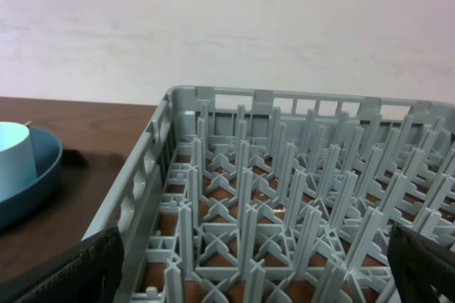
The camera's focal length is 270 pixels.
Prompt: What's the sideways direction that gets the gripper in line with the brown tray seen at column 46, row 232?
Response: left

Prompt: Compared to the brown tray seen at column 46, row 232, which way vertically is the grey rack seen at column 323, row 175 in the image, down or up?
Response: up

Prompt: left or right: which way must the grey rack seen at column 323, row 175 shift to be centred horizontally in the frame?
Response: left

